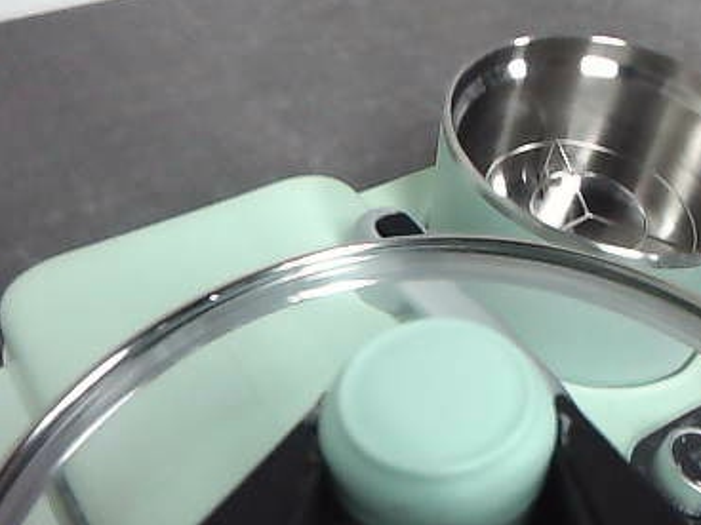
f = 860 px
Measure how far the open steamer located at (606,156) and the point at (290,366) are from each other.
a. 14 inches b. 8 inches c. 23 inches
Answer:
b.
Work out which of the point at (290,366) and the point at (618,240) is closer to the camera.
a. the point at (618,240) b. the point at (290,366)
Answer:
b.
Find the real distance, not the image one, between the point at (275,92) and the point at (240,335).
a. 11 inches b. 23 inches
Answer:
a.
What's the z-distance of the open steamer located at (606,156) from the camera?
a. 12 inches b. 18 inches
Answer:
b.
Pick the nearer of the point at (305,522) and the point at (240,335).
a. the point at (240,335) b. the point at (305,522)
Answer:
b.
